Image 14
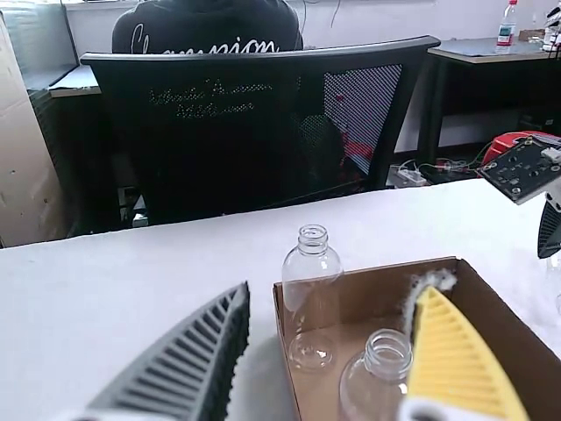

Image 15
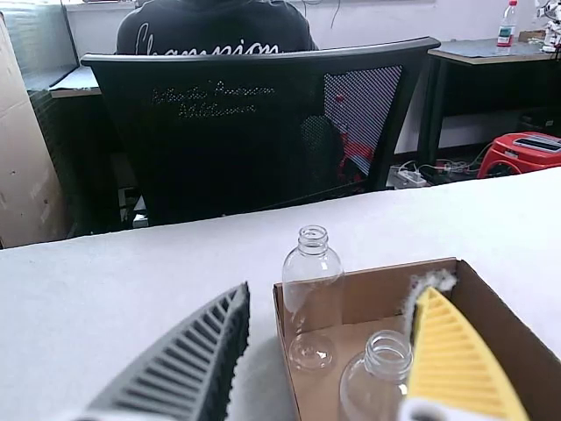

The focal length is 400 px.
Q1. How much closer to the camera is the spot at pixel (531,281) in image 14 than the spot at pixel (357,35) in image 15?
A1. 1415 mm.

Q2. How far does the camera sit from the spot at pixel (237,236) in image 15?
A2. 540 mm.

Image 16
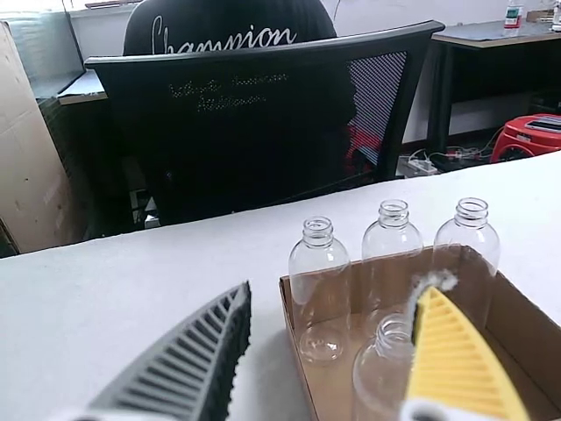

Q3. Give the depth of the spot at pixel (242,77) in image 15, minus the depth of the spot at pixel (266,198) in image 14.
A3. -125 mm.

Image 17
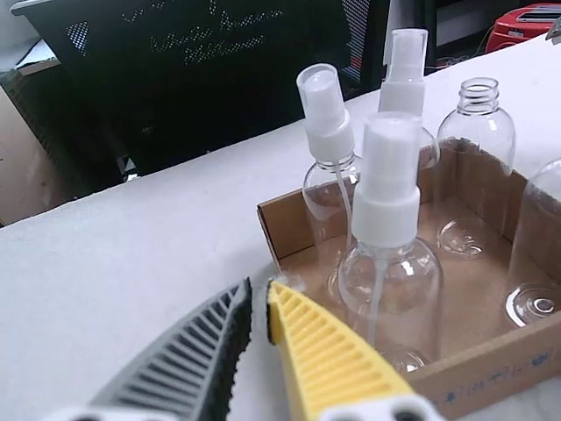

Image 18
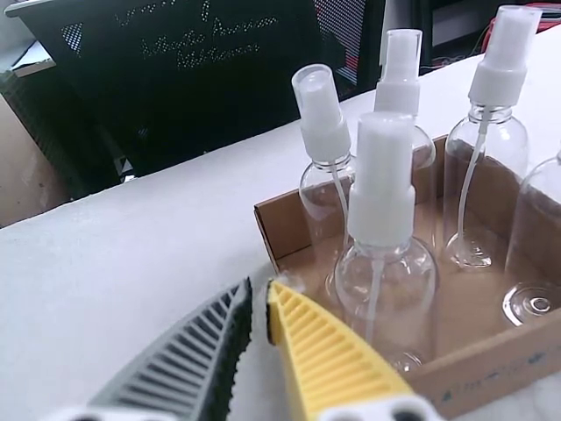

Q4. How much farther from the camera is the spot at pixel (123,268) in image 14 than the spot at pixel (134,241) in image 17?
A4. 168 mm.

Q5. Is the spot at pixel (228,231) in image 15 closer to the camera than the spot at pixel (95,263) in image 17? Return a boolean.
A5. False

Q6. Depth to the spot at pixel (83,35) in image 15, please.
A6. 1675 mm.

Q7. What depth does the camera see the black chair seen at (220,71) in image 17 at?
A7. 473 mm.

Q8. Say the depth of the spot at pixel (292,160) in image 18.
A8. 350 mm.

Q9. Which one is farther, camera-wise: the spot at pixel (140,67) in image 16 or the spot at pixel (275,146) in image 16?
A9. The spot at pixel (275,146) in image 16.

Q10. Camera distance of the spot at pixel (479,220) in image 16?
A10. 373 mm.

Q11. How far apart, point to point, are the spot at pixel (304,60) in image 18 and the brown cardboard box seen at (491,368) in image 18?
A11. 433 mm.

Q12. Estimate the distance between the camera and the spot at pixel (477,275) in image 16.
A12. 350 mm.

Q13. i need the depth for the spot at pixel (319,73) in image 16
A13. 626 mm.

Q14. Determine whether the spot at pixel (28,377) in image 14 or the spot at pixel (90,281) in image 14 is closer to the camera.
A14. The spot at pixel (28,377) in image 14.

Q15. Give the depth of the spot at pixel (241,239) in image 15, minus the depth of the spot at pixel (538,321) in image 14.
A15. 159 mm.

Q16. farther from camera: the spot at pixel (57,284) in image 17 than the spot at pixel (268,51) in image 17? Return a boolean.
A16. False

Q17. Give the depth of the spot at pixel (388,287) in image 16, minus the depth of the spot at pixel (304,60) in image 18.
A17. -138 mm.

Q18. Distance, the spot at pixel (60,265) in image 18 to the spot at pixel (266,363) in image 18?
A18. 190 mm.

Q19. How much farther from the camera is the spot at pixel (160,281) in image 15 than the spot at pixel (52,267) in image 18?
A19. 156 mm.

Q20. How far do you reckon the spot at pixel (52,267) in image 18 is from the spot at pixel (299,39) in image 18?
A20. 371 mm.

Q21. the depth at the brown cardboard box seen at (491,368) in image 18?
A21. 159 mm.

